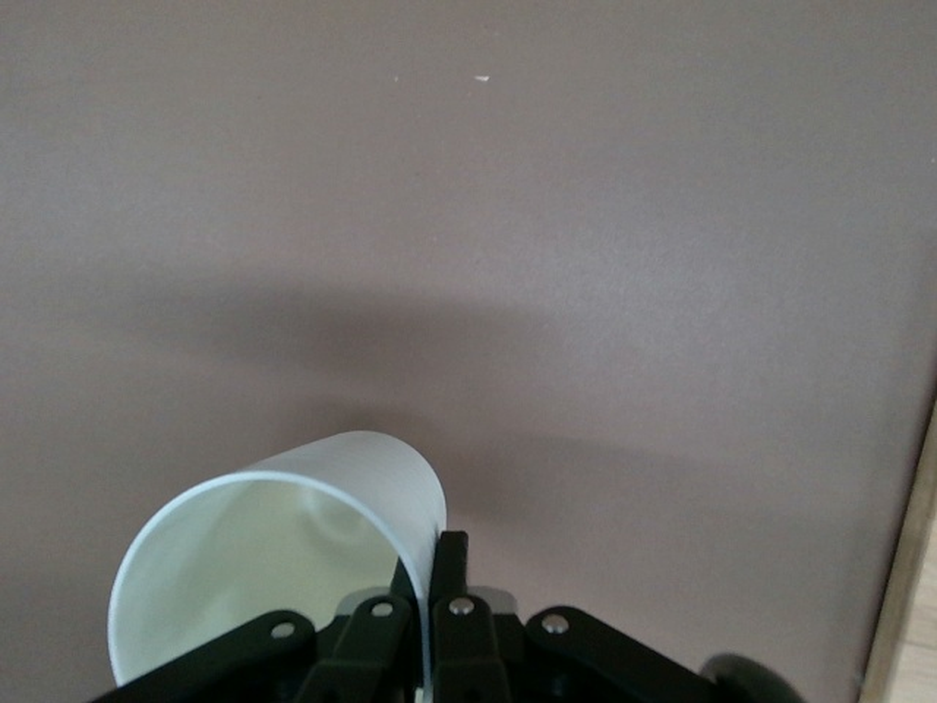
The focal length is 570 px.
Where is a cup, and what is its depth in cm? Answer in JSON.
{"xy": [308, 527], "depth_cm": 19.4}
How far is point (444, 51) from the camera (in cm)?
25.0
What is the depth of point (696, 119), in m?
0.24
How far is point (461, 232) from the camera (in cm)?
25.5
